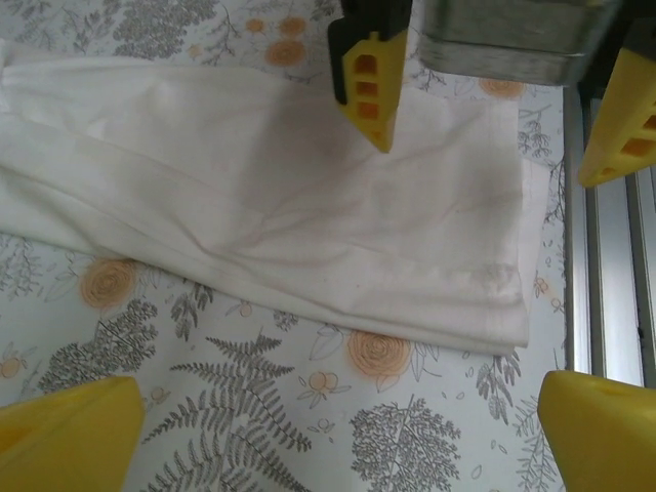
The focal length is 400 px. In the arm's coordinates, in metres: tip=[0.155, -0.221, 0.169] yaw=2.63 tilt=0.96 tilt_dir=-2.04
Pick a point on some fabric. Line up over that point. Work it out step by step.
Fabric: pixel (229, 178)
Going straight down, the gripper lands at: (355, 437)
Offset right in the image ~ -0.093 m
Offset up in the image ~ 0.186 m
Image right, in the arm's axes = (cos(yaw), sin(yaw)) = (cos(2.63), sin(2.63)) = (-0.872, 0.490)
Image up, in the arm's axes = (-sin(yaw), cos(yaw)) = (-0.490, -0.872)
Move = offset right * image right + offset up * image up = -0.093 * (-0.872, 0.490) + 0.186 * (-0.490, -0.872) = (-0.010, -0.208) m
Target = tip + move = (0.155, -0.221) + (-0.010, -0.208) = (0.145, -0.429) m
Length of the move = sqrt((-0.010)**2 + (-0.208)**2) = 0.208 m
Lined up to begin with (within 0.02 m)? 0.208 >= 0.02, so no
